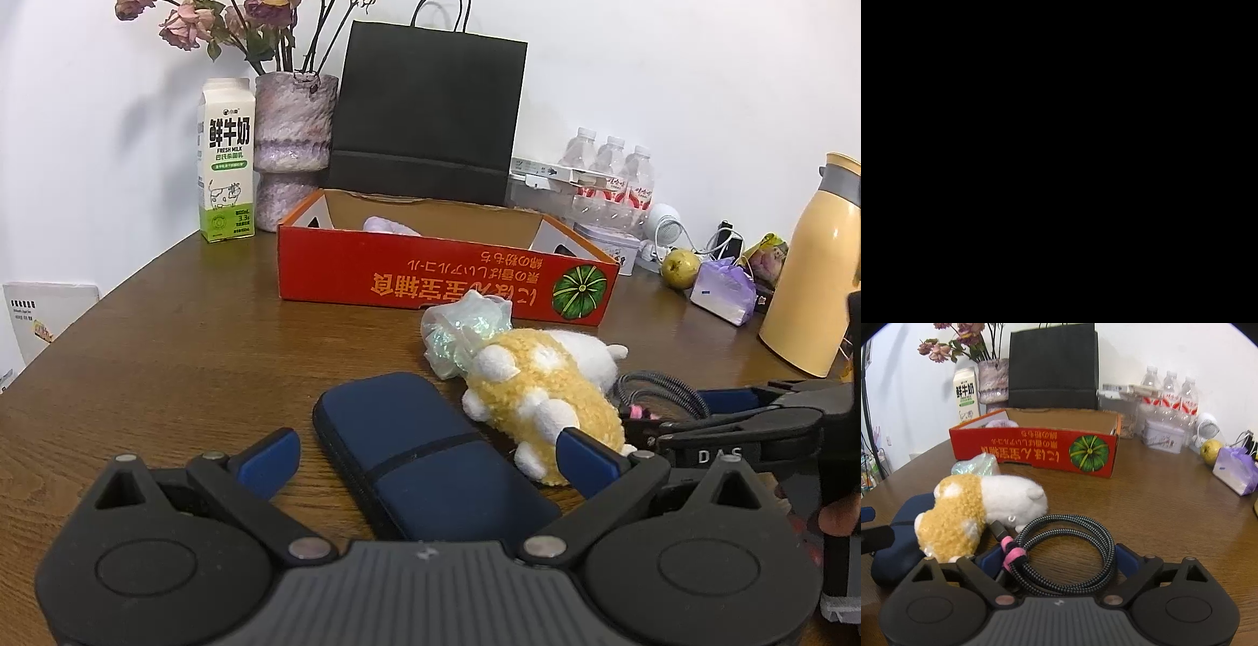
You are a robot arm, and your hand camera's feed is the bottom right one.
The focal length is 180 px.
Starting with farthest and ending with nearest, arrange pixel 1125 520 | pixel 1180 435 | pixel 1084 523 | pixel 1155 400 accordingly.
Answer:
pixel 1155 400 → pixel 1180 435 → pixel 1125 520 → pixel 1084 523

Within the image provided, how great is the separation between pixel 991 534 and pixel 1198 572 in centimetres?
18.1

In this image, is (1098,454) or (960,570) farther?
(1098,454)

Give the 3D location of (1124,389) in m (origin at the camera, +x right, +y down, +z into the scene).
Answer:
(0.150, -0.264, 0.354)

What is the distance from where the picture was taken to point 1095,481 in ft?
0.89

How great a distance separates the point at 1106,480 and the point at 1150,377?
0.40m

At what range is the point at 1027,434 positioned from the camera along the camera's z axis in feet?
0.89

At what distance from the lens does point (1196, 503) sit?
0.747 feet

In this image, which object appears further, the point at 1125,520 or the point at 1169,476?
the point at 1169,476

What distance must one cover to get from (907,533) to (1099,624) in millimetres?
194

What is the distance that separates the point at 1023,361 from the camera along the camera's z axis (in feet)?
1.31

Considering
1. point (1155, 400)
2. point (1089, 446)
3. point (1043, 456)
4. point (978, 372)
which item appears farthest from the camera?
point (978, 372)

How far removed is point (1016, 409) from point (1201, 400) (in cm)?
57.8

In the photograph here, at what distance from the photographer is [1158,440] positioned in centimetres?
39.7

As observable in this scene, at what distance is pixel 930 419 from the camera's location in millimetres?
734

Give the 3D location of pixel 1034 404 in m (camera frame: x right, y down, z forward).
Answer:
(-0.074, -0.277, 0.465)

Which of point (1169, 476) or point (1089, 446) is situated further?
point (1169, 476)

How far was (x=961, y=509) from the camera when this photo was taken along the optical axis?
0.465ft

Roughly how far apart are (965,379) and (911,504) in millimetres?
467

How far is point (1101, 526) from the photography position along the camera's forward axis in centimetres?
16.0

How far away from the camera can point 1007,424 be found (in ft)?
1.17

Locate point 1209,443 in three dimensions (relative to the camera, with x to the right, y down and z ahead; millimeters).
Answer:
(368, -144, 328)

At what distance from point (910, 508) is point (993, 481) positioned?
12.7 cm
